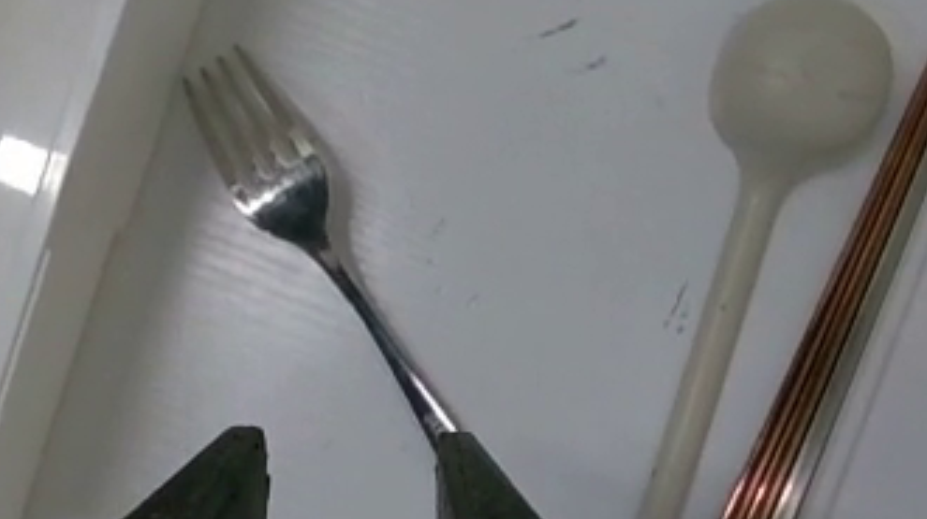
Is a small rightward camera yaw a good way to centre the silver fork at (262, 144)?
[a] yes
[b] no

b

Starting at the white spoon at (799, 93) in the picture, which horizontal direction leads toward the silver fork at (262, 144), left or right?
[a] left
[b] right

a

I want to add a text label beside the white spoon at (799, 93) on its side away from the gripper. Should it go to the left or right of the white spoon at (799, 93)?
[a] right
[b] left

a

